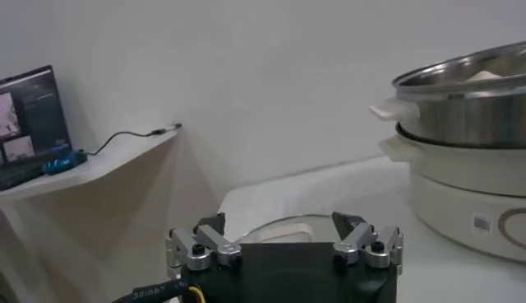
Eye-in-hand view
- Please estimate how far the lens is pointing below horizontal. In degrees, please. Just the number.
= 15
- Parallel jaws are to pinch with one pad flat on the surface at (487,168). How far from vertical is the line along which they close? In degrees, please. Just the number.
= 87
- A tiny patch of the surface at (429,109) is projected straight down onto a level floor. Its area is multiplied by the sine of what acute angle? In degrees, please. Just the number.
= 1
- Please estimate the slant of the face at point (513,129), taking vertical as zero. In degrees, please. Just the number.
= 5
